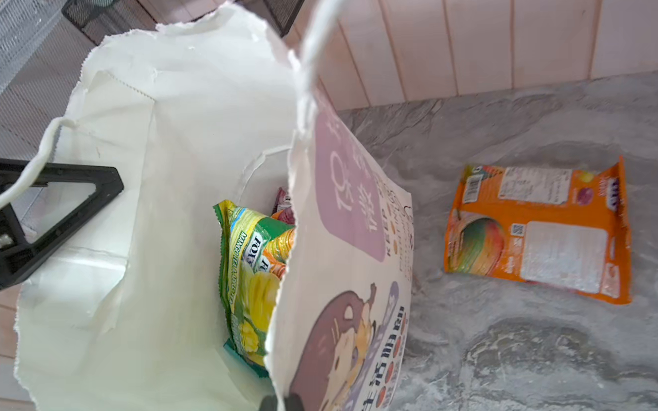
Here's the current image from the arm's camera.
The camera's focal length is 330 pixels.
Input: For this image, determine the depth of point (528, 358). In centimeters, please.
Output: About 35.3 cm from the camera.
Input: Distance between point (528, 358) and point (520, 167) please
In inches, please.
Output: I get 8.5 in.
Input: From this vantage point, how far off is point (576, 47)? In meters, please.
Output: I'd estimate 0.460 m.
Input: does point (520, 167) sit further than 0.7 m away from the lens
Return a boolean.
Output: False
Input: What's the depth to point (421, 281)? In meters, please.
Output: About 0.437 m from the camera.
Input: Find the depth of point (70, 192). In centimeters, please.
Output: Approximately 17.6 cm.
